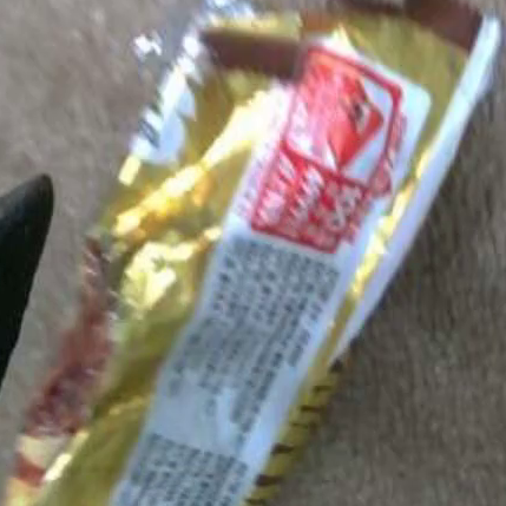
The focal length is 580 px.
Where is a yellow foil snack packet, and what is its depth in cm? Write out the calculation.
Position in the image: (296, 142)
Opposite edges: (95, 223), (348, 344)
Apparent size = √((348 − 95)² + (344 − 223)²) = 280 px
True size ≈ 5.6 cm
Depth = focal length × true size / apparent size = 580 × 5.6 / 280 = 11.6 cm
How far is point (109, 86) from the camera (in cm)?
14.9
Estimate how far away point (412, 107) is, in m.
0.112
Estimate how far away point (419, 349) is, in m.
0.139
